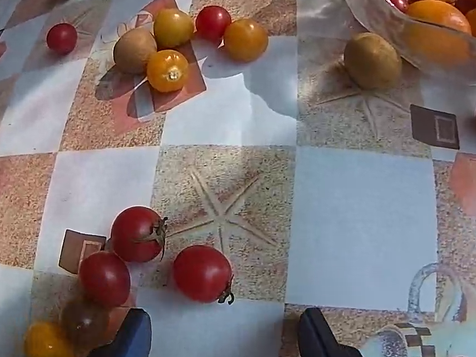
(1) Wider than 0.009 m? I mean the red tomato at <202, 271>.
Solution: Yes
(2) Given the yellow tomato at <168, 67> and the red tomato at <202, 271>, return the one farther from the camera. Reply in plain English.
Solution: The yellow tomato lies farther out.
